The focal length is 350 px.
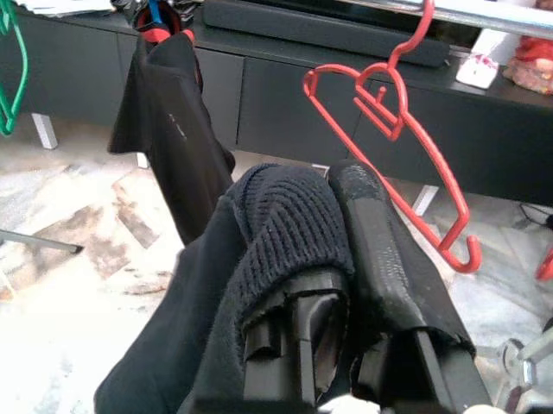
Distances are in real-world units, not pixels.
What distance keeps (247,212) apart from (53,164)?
150.0 cm

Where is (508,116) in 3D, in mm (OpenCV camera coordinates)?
(669, -240, 1002)

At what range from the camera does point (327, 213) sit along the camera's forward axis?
65 mm

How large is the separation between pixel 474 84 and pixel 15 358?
1395mm

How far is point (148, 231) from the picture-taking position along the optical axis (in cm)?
114.2

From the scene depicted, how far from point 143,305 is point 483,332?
0.994m

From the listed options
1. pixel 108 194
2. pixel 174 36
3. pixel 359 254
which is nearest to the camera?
pixel 359 254

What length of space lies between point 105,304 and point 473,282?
115.7 cm

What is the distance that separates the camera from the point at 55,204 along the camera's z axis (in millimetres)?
1168

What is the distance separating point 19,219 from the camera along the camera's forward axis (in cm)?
109.9

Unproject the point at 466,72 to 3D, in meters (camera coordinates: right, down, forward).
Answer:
(0.557, -0.376, 1.022)

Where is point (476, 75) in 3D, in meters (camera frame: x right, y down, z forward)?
(0.579, -0.361, 1.006)

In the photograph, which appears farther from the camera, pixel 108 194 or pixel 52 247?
pixel 108 194

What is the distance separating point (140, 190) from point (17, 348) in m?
0.614

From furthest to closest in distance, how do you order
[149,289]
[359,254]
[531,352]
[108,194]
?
[108,194] > [149,289] > [531,352] > [359,254]

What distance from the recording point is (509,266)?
4.189ft

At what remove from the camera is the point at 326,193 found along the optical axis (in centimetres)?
6.9

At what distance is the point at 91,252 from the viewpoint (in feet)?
3.428

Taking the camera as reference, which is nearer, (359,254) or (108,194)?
(359,254)

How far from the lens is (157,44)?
15.23 inches

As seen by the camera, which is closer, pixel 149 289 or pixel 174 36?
pixel 174 36

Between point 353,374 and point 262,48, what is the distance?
1.033 m

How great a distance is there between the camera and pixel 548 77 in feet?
3.448
